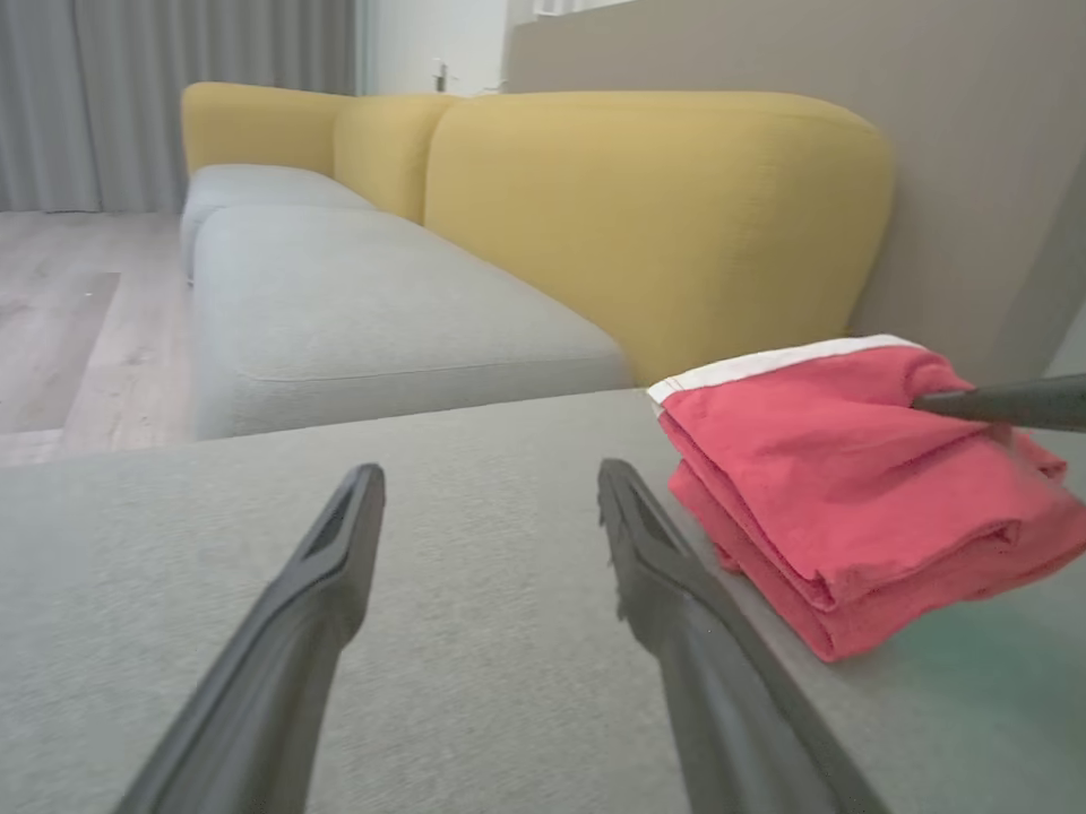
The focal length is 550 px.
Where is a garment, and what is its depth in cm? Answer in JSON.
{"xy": [849, 498], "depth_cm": 26.6}
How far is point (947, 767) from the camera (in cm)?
22.1
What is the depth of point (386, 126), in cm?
179.4
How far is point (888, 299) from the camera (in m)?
0.796
